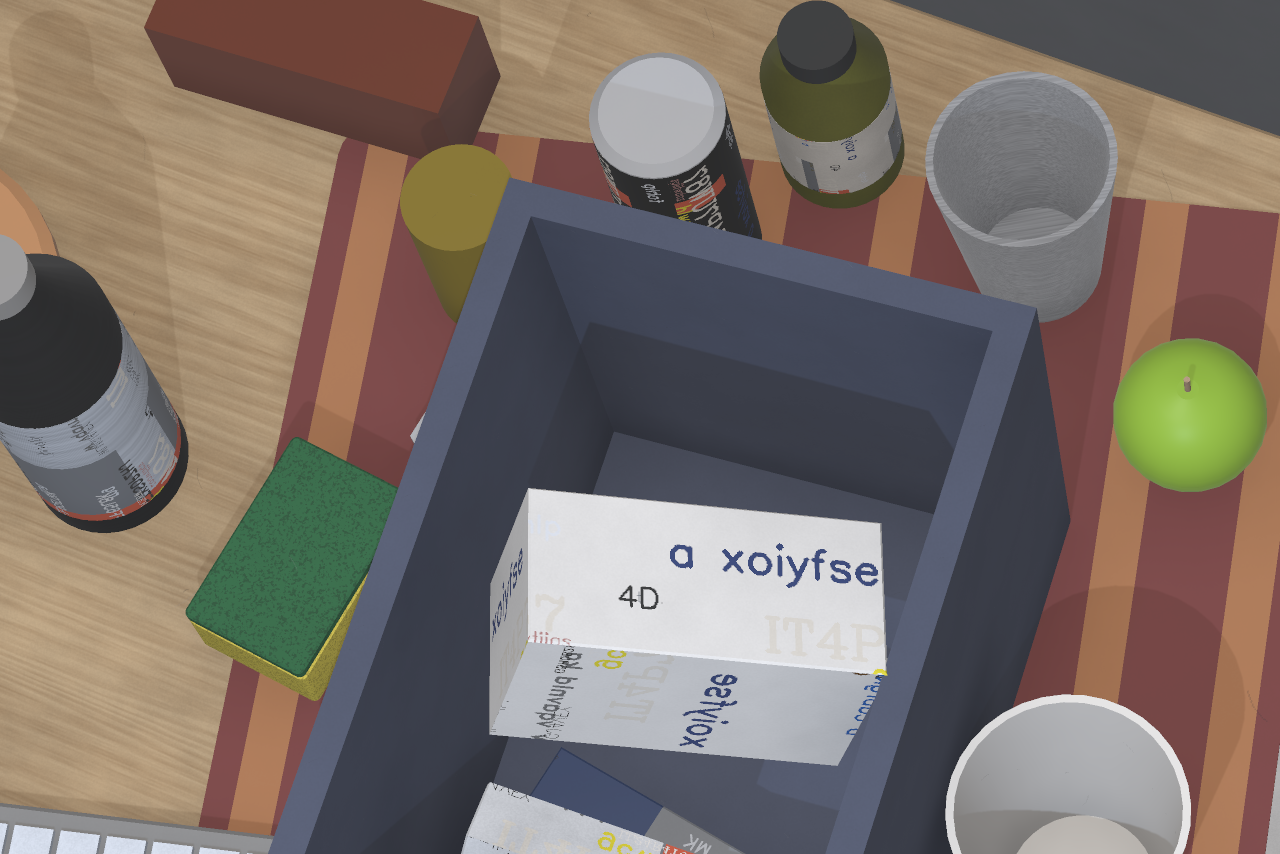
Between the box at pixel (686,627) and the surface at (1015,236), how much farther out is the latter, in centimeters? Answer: Around 30 centimetres
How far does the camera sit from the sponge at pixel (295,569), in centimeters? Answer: Around 198 centimetres
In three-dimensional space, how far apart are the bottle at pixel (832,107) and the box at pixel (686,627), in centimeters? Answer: Around 31 centimetres
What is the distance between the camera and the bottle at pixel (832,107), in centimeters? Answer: Around 196 centimetres
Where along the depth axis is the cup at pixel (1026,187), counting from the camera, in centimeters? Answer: Around 201 centimetres
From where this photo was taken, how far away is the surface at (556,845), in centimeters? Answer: Around 181 centimetres
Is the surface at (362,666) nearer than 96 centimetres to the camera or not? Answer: No
